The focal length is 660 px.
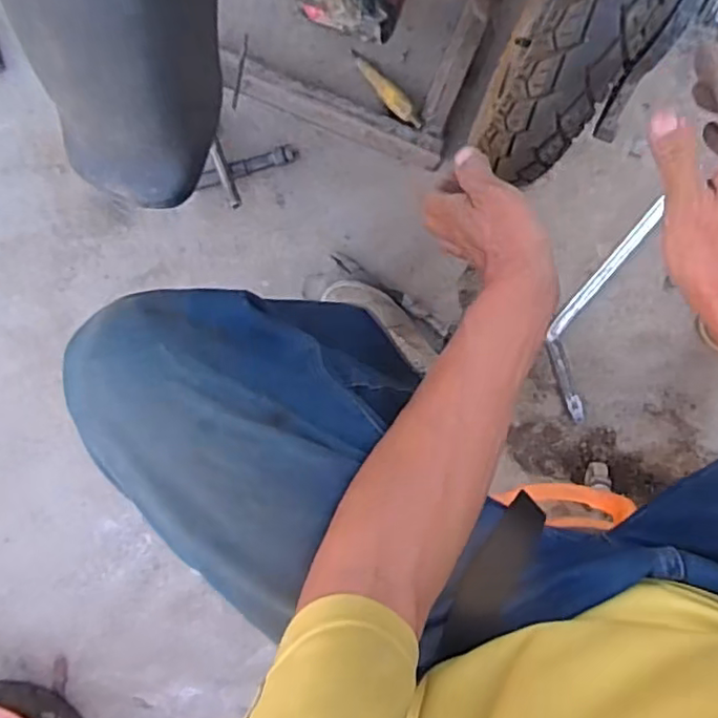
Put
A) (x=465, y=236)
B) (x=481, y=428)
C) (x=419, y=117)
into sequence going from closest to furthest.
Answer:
1. (x=481, y=428)
2. (x=465, y=236)
3. (x=419, y=117)

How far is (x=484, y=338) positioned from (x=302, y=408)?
132 mm

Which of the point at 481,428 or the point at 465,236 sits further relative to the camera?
the point at 465,236

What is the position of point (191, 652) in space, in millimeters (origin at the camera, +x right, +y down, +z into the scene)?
(-223, 394, 836)

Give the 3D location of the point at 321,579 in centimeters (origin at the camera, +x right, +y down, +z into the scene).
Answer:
(-2.3, 13.7, 39.0)

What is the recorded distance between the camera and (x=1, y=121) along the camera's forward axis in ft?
2.816

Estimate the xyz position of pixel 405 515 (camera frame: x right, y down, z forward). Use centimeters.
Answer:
(2.9, 9.8, 39.5)

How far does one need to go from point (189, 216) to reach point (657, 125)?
1.915 ft

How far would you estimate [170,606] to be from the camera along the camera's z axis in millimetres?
833

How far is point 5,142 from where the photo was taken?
857 mm

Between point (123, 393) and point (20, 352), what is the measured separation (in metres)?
0.539

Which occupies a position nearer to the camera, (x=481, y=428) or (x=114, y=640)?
(x=481, y=428)

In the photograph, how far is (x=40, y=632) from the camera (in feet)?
2.748

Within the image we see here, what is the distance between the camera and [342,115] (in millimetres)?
847

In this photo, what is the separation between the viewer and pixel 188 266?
0.863 m

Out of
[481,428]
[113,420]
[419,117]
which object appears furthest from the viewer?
[419,117]

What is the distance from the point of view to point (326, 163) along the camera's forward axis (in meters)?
0.857

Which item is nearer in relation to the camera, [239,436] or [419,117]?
[239,436]

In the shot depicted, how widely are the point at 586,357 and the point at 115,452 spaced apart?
24.98 inches

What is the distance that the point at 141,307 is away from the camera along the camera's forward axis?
0.413 meters

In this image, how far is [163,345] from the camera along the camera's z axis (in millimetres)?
405

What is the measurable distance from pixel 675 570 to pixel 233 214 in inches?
25.26

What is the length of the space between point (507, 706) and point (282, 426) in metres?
0.211
